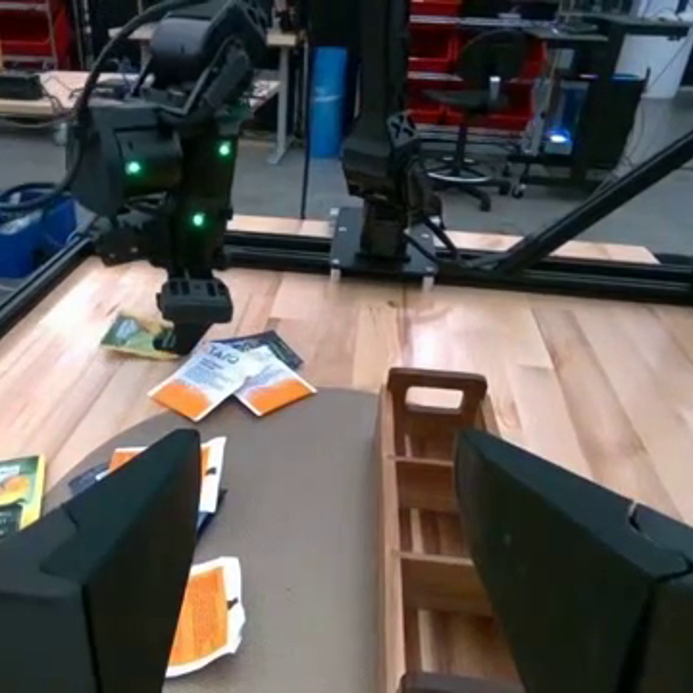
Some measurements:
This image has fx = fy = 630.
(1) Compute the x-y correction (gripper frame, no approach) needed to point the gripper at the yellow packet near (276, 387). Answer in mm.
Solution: Go 10 millimeters to the left and 153 millimeters down.
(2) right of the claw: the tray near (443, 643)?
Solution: Yep.
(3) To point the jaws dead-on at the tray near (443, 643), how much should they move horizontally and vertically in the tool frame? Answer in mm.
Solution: To line the gripper up with the tray near (443, 643) in its own frame, it should move 81 millimeters to the right and 207 millimeters down.
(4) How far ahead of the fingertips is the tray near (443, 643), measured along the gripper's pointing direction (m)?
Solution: That'd be 0.165 meters.
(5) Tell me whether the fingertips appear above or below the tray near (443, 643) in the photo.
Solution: In the photo, the fingertips are above the tray near (443, 643).
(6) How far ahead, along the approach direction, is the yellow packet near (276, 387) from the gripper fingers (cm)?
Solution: Something like 39.0 centimeters.
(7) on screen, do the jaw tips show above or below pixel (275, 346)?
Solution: The jaw tips appear below pixel (275, 346) in the photo.
